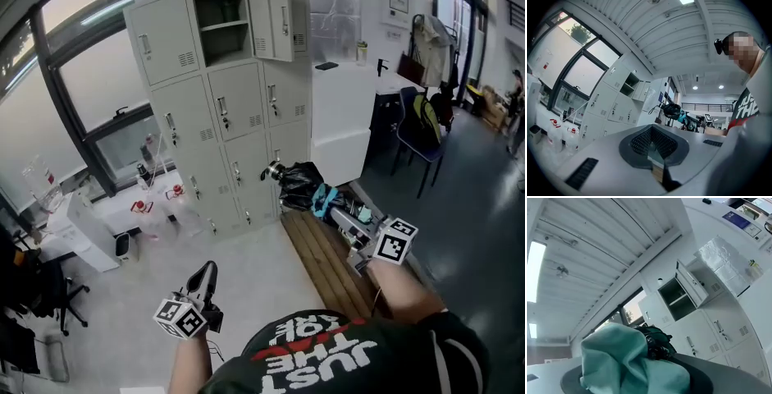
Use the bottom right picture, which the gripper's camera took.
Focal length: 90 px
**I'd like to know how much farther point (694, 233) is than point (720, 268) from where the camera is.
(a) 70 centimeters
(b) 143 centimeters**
a

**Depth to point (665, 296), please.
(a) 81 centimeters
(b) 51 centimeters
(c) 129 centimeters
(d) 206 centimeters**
c

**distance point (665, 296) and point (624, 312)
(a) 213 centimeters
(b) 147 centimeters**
b

